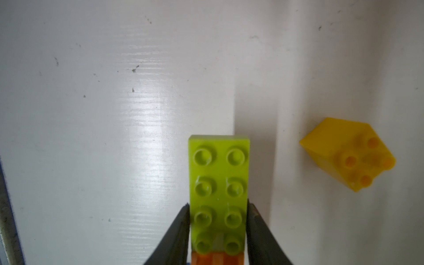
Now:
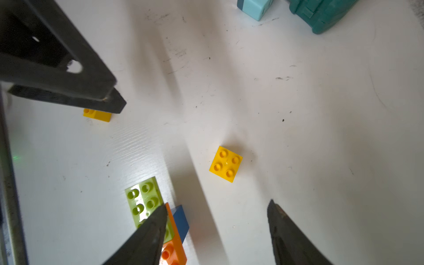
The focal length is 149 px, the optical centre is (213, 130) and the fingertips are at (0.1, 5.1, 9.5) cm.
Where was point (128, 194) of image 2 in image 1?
[196, 153]
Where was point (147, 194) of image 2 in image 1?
[235, 170]
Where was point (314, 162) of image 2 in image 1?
out of view
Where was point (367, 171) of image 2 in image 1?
out of view
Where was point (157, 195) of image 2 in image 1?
[246, 180]
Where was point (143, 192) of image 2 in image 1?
[228, 164]
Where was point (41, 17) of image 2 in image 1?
out of view
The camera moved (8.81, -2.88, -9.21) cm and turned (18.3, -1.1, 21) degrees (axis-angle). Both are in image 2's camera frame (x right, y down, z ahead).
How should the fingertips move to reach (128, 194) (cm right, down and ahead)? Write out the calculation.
In image 1: (196, 153)
Lens distortion: small
With the camera's turn undone = (196, 153) rotated by (-18.3, 1.1, -21) degrees = (217, 210)
Parallax in x = 217 - 128 = 89 px
Pixels from centre = 217 - 213 = 4 px
Depth = (focal length * move right - pixels from centre * move ahead) / parallax = (149 * 8.81 - 4 * (-9.21)) / 89 = (1312.69 - (-36.84)) / 89 = 1349.53 / 89 = 15.2 cm
Right of the camera ≈ -8.8 cm
Down from the camera ≈ 6.0 cm
From the fingertips = (right, down, depth) - fingertips = (-8.8, 6.0, 15.2) - (0.1, 5.1, 9.5) = (-8.9, 0.9, 5.7) cm
Between the fingers? no
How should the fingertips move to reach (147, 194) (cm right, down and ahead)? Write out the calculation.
In image 1: (235, 170)
Lens distortion: small
With the camera's turn undone = (235, 170) rotated by (-18.3, 1.1, -21) degrees = (266, 213)
Parallax in x = 266 - 147 = 119 px
Pixels from centre = 266 - 213 = 53 px
Depth = (focal length * move right - pixels from centre * move ahead) / parallax = (149 * 8.81 - 53 * (-9.21)) / 119 = (1312.69 - (-488.13)) / 119 = 1800.82 / 119 = 15.1 cm
Right of the camera ≈ -6.8 cm
Down from the camera ≈ 6.0 cm
From the fingertips = (right, down, depth) - fingertips = (-6.8, 6.0, 15.1) - (0.1, 5.1, 9.5) = (-6.9, 0.9, 5.6) cm
Between the fingers? no
